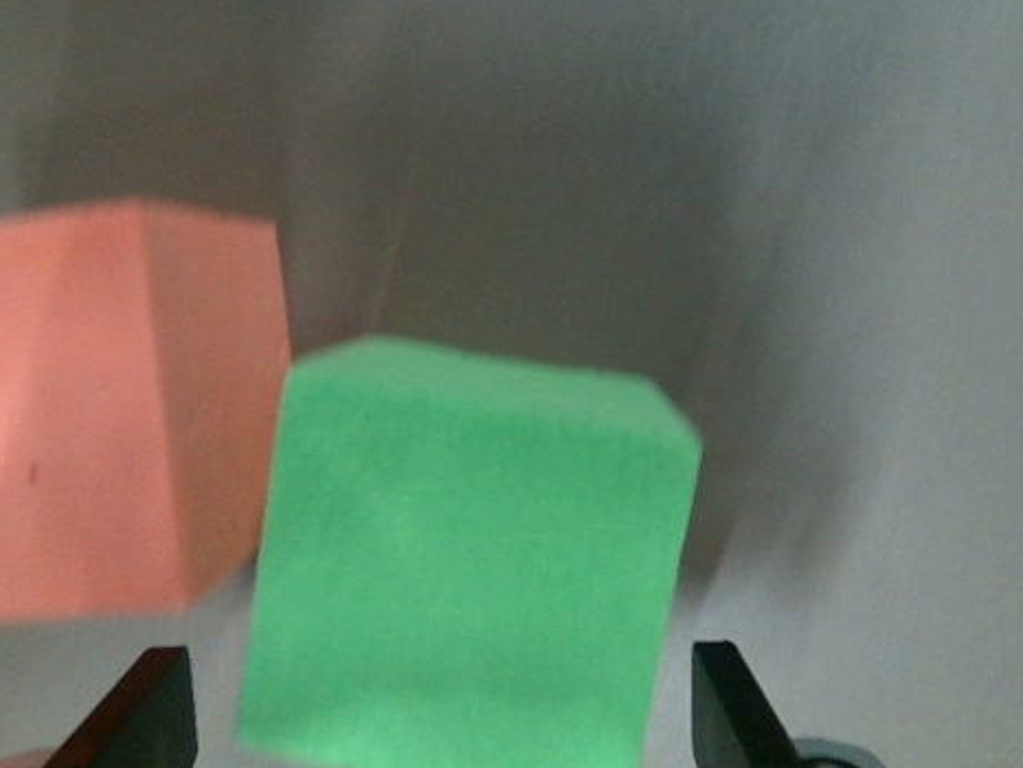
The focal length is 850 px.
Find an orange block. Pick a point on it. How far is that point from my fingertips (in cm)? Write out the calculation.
Where the fingertips would meet: at (445, 659), depth ≈ 16.4 cm
Orange block: at (36, 448), depth ≈ 12.5 cm
Forward = object depth - fingertip depth = 12.5 - 16.4 = -3.9 cm
Right of the fingertips ≈ -5.8 cm
Down from the fingertips ≈ -4.5 cm
Distance = √(forward² + right² + down²) = √((-3.9)² + (-5.8)² + (-4.5)²) = 8.3 cm
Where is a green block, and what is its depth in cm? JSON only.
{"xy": [464, 576], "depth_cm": 11.9}
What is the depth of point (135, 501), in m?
0.12
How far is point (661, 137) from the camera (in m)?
0.17
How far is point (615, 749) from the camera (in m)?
0.12
